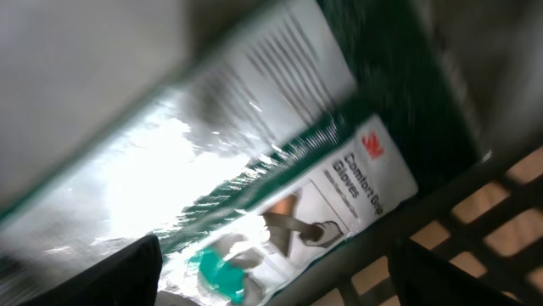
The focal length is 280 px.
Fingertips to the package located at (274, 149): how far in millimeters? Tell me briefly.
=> About 57 millimeters.
